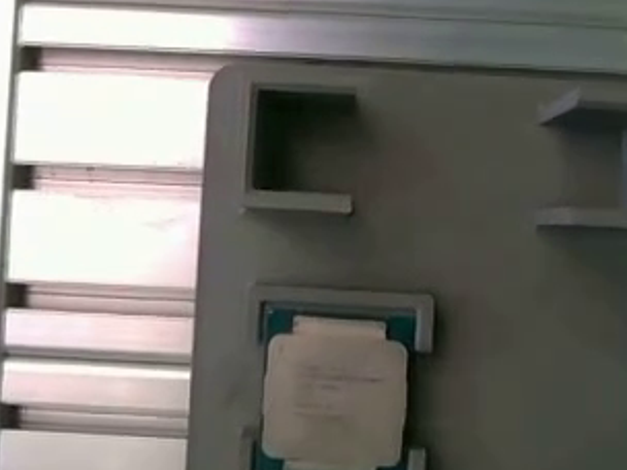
Query: Given 10cm, is the surface at x=62, y=337 nearer the camera than that? (yes/no)
Result: No.
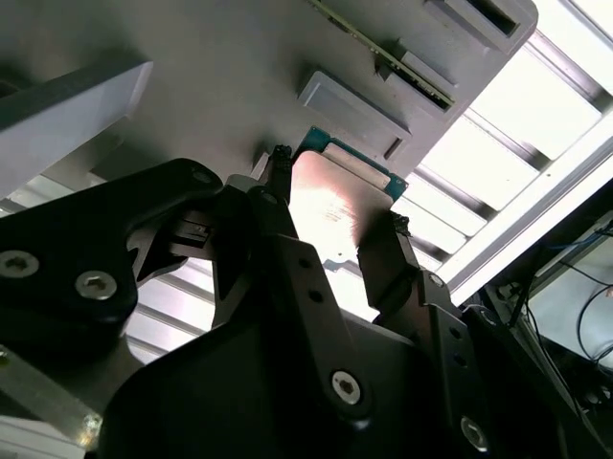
Query: Given 50cm, is the surface at x=570, y=155 nearer the camera than that? (yes/no)
Result: Yes.
